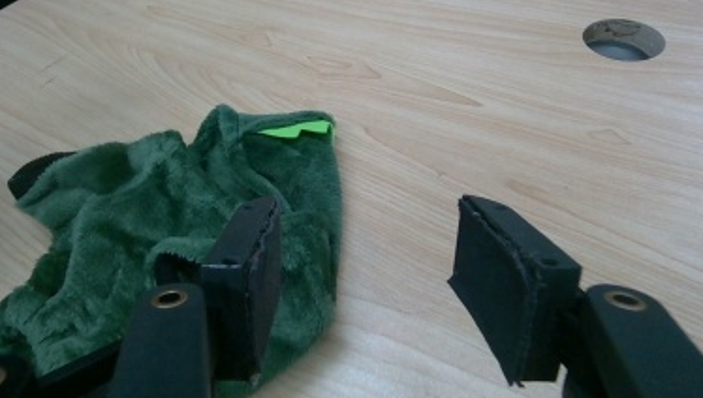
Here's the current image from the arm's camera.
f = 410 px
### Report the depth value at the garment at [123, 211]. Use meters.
0.198 meters.

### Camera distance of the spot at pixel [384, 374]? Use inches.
6.7 inches.

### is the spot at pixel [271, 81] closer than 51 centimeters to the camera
Yes.

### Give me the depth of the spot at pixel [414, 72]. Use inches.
11.3 inches.

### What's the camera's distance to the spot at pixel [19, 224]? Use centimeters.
23.7 centimeters.

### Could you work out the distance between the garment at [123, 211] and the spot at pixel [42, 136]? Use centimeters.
14.8 centimeters.

